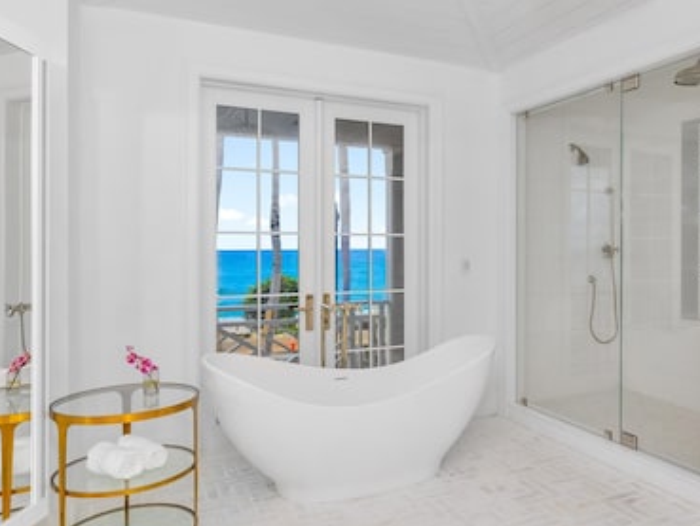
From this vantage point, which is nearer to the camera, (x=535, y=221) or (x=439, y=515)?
(x=439, y=515)

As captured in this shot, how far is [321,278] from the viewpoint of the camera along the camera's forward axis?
3797 millimetres

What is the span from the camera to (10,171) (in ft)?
7.16

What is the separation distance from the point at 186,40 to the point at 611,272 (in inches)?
105

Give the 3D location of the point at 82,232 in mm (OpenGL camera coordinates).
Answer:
(-1327, 153, -3243)

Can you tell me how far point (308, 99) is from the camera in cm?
377

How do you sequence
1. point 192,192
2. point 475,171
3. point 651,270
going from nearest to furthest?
point 651,270
point 192,192
point 475,171

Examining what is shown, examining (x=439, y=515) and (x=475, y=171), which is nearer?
(x=439, y=515)

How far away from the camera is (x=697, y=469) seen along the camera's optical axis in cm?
259

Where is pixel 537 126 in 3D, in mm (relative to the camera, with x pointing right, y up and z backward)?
(1254, 908, -3821)

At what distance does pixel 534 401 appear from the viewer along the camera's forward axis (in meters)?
3.84

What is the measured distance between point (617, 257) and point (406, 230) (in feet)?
4.65

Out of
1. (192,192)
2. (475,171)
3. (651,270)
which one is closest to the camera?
(651,270)

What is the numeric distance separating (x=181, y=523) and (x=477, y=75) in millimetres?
3201

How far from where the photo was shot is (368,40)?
365 cm

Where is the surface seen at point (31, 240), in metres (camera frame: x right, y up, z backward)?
(-1.11, 0.08, -2.29)

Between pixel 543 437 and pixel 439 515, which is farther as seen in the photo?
pixel 543 437

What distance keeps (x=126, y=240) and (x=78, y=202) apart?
11.1 inches

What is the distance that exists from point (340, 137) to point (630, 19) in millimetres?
1831

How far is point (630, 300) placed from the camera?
3008 mm

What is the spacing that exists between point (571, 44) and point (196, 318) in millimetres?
2626

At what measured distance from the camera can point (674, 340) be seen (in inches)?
109

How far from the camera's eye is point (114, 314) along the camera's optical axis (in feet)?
10.9
